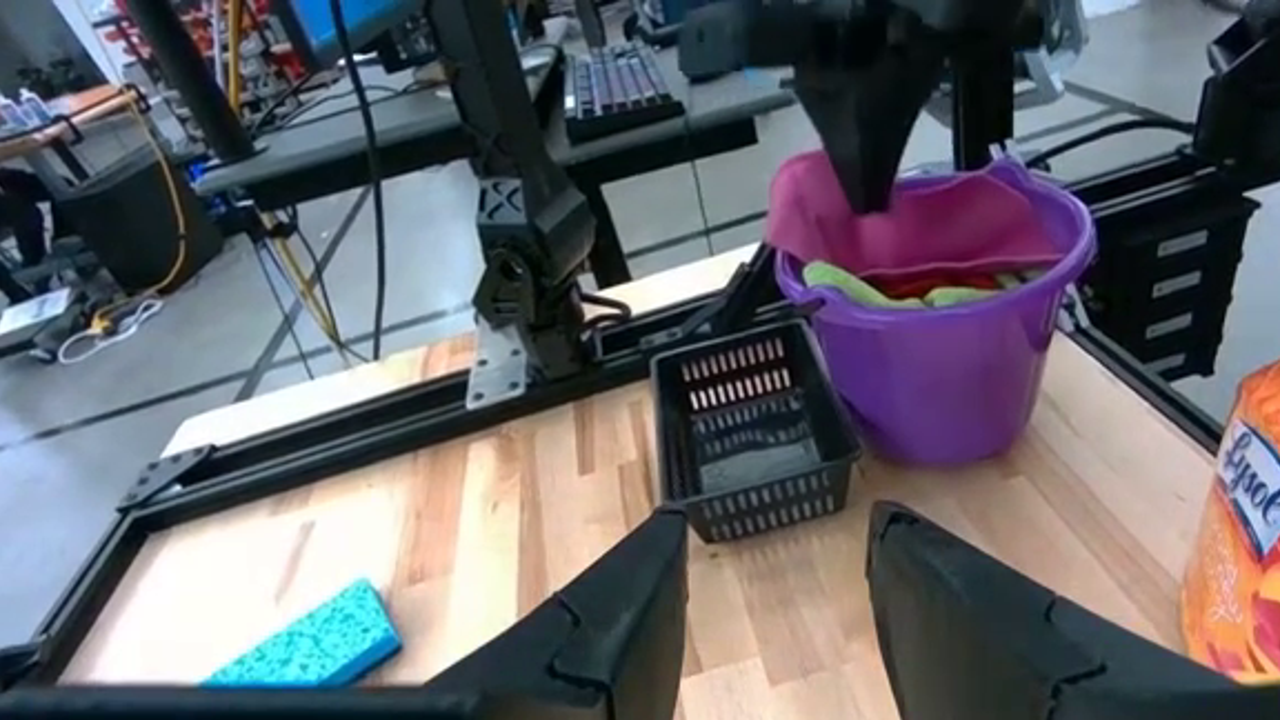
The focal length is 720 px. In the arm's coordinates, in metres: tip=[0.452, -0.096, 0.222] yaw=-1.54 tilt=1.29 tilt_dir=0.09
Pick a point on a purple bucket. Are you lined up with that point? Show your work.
Purple bucket: pixel (938, 367)
Spot straight below the gripper: below the picture
Gap right in the picture: about 0.074 m
Gap up in the picture: about 0.228 m
Picture right, in the arm's axes = (cos(yaw), sin(yaw)) = (cos(-1.54), sin(-1.54)) = (0.031, -1.000)
Picture up, in the arm's axes = (-sin(yaw), cos(yaw)) = (1.000, 0.031)
Move = gap right * picture right + gap up * picture up = 0.074 * (0.031, -1.000) + 0.228 * (1.000, 0.031) = (0.230, -0.067) m
New position = tip + move = (0.452, -0.096) + (0.230, -0.067) = (0.682, -0.163) m
Distance to move = sqrt(0.230^2 + (-0.067)^2) = 0.240 m
Lined up (within 0.02 m)? 0.240 >= 0.02, so no
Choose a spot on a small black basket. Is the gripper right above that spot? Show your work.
Small black basket: pixel (761, 447)
Spot straight below the gripper: below the picture
Gap right in the picture: about -0.032 m
Gap up in the picture: about 0.300 m
Picture right, in the arm's axes = (cos(yaw), sin(yaw)) = (cos(-1.54), sin(-1.54)) = (0.031, -1.000)
Picture up, in the arm's axes = (-sin(yaw), cos(yaw)) = (1.000, 0.031)
Move = gap right * picture right + gap up * picture up = -0.032 * (0.031, -1.000) + 0.300 * (1.000, 0.031) = (0.299, 0.041) m
New position = tip + move = (0.452, -0.096) + (0.299, 0.041) = (0.751, -0.055) m
Distance to move = sqrt(0.299^2 + 0.041^2) = 0.302 m
Lined up (within 0.02 m)? 0.302 >= 0.02, so no
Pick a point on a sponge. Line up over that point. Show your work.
Sponge: pixel (336, 643)
Spot straight below the gripper: below the picture
Gap right in the picture: about -0.287 m
Gap up in the picture: about 0.177 m
Picture right, in the arm's axes = (cos(yaw), sin(yaw)) = (cos(-1.54), sin(-1.54)) = (0.031, -1.000)
Picture up, in the arm's axes = (-sin(yaw), cos(yaw)) = (1.000, 0.031)
Move = gap right * picture right + gap up * picture up = -0.287 * (0.031, -1.000) + 0.177 * (1.000, 0.031) = (0.168, 0.292) m
New position = tip + move = (0.452, -0.096) + (0.168, 0.292) = (0.620, 0.196) m
Distance to move = sqrt(0.168^2 + 0.292^2) = 0.337 m
Lined up before the move (within 0.02 m)? 0.337 >= 0.02, so no
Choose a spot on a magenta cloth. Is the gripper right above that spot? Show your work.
Magenta cloth: pixel (958, 223)
Spot straight below the gripper: below the picture
Gap right in the picture: about 0.111 m
Gap up in the picture: about 0.328 m
Picture right, in the arm's axes = (cos(yaw), sin(yaw)) = (cos(-1.54), sin(-1.54)) = (0.031, -1.000)
Picture up, in the arm's axes = (-sin(yaw), cos(yaw)) = (1.000, 0.031)
Move = gap right * picture right + gap up * picture up = 0.111 * (0.031, -1.000) + 0.328 * (1.000, 0.031) = (0.331, -0.101) m
New position = tip + move = (0.452, -0.096) + (0.331, -0.101) = (0.783, -0.197) m
Distance to move = sqrt(0.331^2 + (-0.101)^2) = 0.346 m
Lined up (within 0.02 m)? 0.346 >= 0.02, so no
